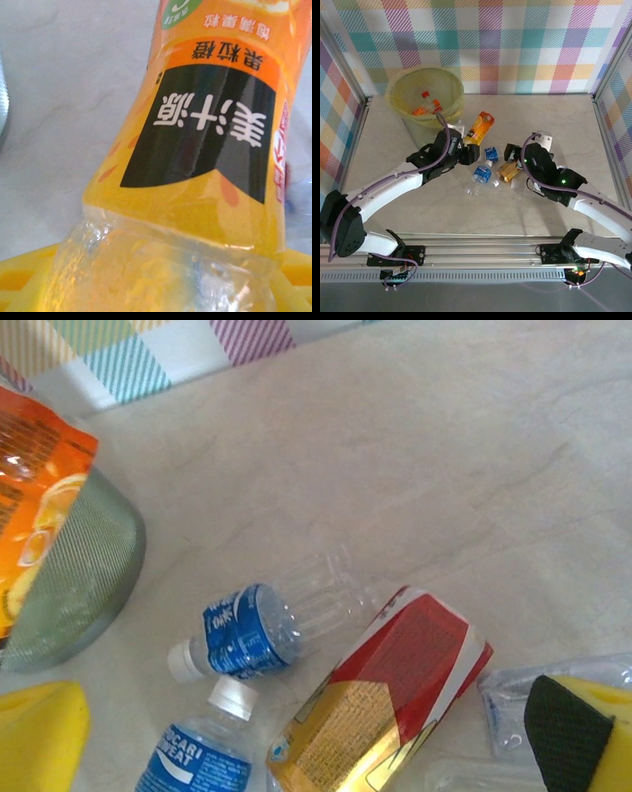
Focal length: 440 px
**With 2.7 inches more along my pointing direction, would I still be short of the crushed red-and-gold bottle at (378, 696)?**
Yes.

**Looking at the image, is the crushed red-and-gold bottle at (378, 696) situated on the gripper's left or right?**
Right.

